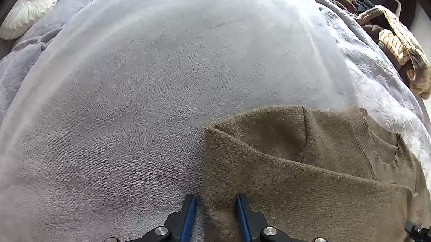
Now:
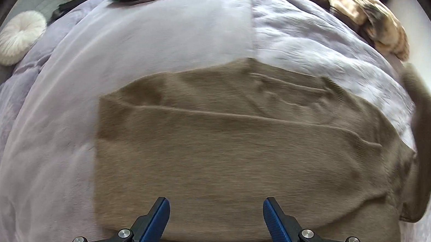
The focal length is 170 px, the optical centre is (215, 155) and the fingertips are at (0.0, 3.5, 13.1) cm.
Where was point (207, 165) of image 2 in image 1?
[344, 233]
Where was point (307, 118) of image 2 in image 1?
[390, 177]
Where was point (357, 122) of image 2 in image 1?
[411, 179]
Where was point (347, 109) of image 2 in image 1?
[407, 166]
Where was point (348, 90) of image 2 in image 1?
[407, 147]
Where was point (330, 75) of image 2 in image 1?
[398, 131]
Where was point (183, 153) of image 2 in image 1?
[327, 224]
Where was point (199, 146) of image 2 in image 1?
[339, 215]
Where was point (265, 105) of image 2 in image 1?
[374, 166]
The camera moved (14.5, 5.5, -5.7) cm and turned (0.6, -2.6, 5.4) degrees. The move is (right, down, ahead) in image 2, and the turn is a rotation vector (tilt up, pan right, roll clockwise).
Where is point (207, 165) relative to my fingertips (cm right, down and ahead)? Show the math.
Same point in image 1: (344, 233)
Lens distortion: too large to triangulate
Depth by eye: about 16.3 cm
Right of the camera = (x - centre x) * depth / focal length = (207 - 215) * 16.3 / 170 = -0.8 cm
Down from the camera = (y - centre y) * depth / focal length = (165 - 155) * 16.3 / 170 = 1.0 cm
From the fingertips = (right, down, depth) - fingertips = (-0.8, 1.0, 16.3) - (0.0, 3.5, 13.1) = (-0.8, -2.5, 3.2) cm
Between the fingers? no
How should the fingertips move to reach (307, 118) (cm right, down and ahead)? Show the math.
Same point in image 1: (390, 177)
Lens distortion: too large to triangulate
Depth by eye: about 18.4 cm
Right of the camera: about 11.3 cm
Down from the camera: about -4.6 cm
From the fingertips = (right, down, depth) - fingertips = (11.3, -4.6, 18.4) - (0.0, 3.5, 13.1) = (11.3, -8.1, 5.3) cm
Between the fingers? no
